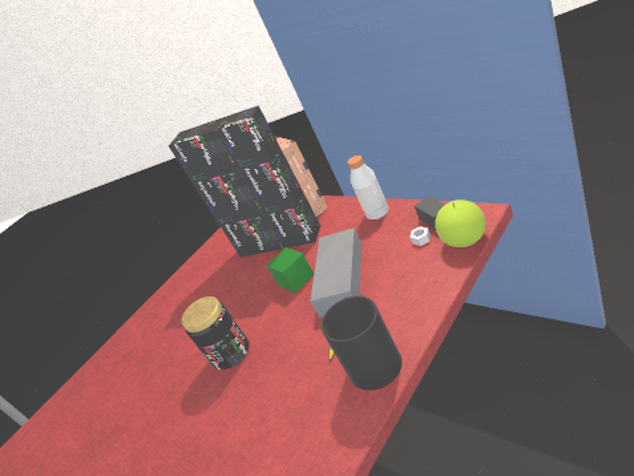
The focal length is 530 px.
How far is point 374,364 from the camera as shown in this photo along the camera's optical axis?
0.740 meters

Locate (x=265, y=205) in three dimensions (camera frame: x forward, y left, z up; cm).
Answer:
(109.1, 10.8, 6.8)

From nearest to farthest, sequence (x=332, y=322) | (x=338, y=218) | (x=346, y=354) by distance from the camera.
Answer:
1. (x=346, y=354)
2. (x=332, y=322)
3. (x=338, y=218)

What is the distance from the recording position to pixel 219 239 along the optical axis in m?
1.313

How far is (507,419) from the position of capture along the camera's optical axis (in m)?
1.399

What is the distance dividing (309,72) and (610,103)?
156.7 cm

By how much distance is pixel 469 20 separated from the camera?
1097 mm

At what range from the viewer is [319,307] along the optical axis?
0.922 metres

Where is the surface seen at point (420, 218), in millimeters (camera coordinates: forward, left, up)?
(1030, -202, 38)

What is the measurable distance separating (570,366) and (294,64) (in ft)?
3.676

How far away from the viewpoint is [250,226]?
3.735 feet

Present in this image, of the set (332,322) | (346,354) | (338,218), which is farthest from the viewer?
(338,218)

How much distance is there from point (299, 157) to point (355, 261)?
293 millimetres

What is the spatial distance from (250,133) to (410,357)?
19.58 inches

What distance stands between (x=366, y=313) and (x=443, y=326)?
12.9 centimetres

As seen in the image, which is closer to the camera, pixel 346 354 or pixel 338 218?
pixel 346 354

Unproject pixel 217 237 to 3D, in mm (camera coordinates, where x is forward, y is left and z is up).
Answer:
(1329, 253, 2)

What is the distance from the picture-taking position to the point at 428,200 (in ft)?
3.335

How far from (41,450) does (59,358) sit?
5.748ft

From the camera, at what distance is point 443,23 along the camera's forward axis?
3.721 ft

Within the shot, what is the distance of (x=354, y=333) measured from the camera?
2.666ft
